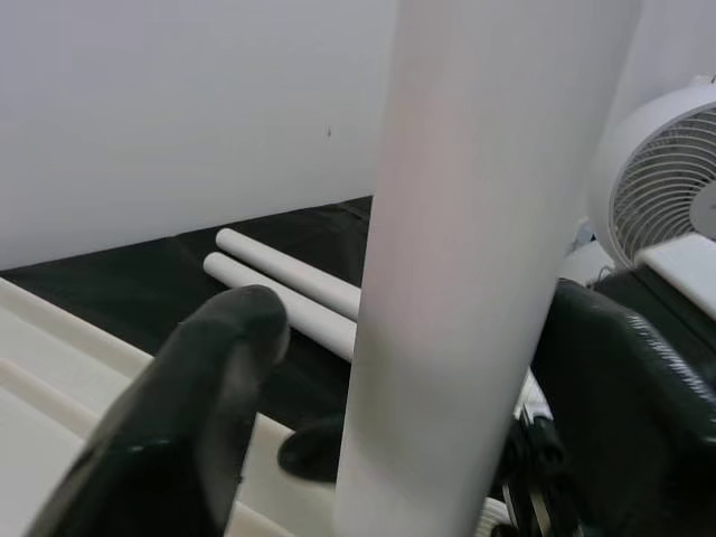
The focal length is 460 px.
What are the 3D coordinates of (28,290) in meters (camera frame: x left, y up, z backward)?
(0.283, -0.017, -0.382)

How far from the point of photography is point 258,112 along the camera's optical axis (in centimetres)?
51.6

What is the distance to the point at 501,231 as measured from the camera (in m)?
0.07

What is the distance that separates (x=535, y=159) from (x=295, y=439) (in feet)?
0.40

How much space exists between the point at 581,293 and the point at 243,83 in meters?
0.48

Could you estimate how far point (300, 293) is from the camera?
0.43 m

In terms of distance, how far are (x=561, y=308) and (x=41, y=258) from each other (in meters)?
0.45

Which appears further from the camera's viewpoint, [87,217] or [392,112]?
[87,217]

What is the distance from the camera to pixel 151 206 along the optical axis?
1.515 ft

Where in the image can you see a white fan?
[671,178]

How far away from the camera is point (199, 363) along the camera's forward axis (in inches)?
2.57

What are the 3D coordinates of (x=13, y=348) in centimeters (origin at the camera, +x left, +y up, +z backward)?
(24.7, -5.6, -32.1)

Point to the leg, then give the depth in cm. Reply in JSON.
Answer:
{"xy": [471, 269], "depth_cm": 7.2}

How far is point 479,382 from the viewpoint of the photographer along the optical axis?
0.08 metres

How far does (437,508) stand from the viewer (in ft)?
0.30

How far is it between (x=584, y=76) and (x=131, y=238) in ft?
1.56

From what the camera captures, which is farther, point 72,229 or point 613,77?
point 72,229

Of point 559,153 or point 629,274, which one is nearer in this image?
point 559,153

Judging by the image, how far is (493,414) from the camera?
0.08 m
